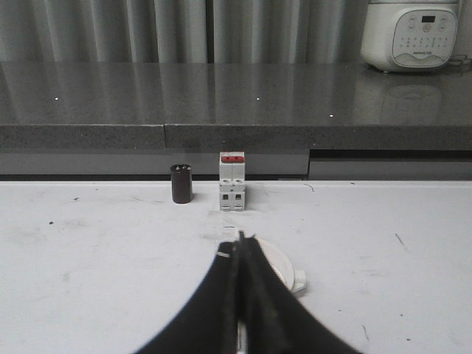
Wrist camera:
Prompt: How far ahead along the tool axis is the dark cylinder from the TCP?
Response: 0.377 m.

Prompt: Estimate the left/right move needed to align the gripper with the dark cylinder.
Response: Left by 0.080 m.

